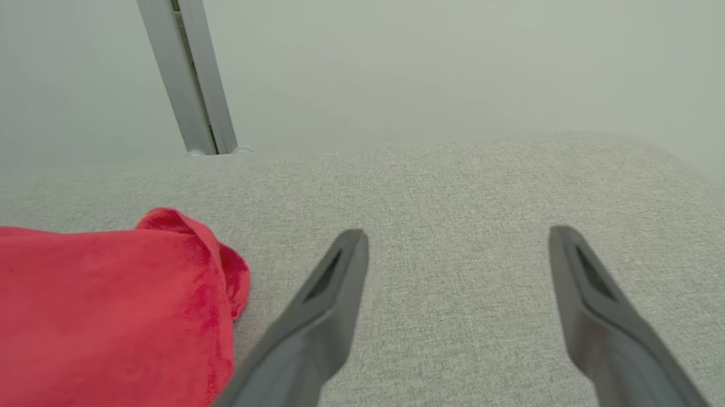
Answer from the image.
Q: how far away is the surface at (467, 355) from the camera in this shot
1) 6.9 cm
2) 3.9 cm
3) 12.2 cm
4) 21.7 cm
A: 4)
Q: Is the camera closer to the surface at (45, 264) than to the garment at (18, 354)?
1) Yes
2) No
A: 2)
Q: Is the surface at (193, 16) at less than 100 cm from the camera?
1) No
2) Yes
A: 2)
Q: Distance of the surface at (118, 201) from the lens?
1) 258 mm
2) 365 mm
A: 2)
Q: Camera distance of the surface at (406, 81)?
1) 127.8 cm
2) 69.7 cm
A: 2)
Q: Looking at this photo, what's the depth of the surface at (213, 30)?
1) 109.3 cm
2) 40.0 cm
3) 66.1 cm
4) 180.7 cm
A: 3)
